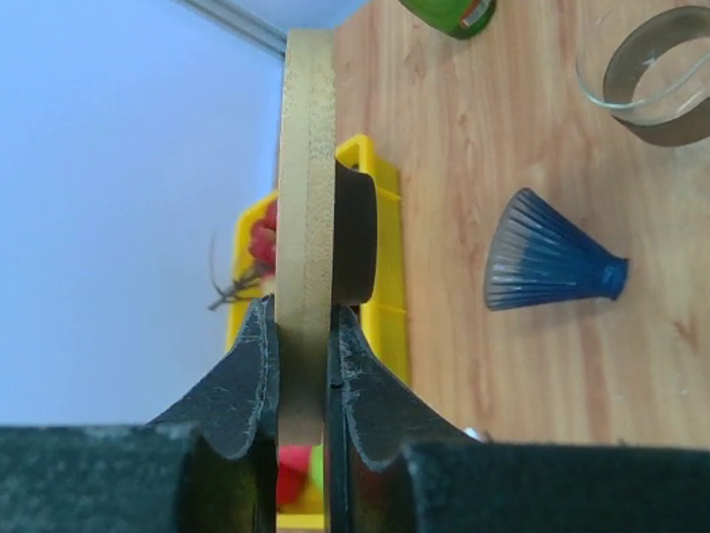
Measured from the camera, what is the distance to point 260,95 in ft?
2.941

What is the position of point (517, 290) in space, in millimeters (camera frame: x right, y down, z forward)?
(115, 17, 429)

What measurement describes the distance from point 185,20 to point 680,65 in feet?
2.330

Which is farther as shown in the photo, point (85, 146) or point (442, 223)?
point (85, 146)

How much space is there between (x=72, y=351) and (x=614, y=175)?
55.2 centimetres

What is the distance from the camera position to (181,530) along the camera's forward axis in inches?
1.22

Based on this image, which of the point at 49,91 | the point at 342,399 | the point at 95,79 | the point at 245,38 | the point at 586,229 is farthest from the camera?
the point at 245,38

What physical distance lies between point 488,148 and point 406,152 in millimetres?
112

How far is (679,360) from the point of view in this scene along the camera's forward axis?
0.383 meters

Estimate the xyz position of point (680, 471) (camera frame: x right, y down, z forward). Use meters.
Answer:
(0.019, 0.012, 0.035)

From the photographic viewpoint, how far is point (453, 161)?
579mm

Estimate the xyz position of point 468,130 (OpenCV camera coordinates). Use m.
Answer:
(0.109, -0.133, 0.575)

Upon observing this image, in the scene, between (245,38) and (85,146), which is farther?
(245,38)

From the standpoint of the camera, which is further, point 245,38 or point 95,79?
point 245,38

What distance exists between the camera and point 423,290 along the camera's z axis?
564 millimetres

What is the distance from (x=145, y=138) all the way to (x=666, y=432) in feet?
2.128

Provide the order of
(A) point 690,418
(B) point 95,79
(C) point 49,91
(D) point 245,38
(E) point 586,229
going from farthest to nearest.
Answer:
(D) point 245,38, (B) point 95,79, (C) point 49,91, (E) point 586,229, (A) point 690,418

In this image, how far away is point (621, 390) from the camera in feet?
1.328

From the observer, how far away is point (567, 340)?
44.3cm

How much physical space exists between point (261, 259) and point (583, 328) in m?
0.365

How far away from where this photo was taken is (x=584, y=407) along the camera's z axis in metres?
0.419

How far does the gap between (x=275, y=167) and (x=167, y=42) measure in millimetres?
234

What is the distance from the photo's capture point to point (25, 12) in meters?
0.671
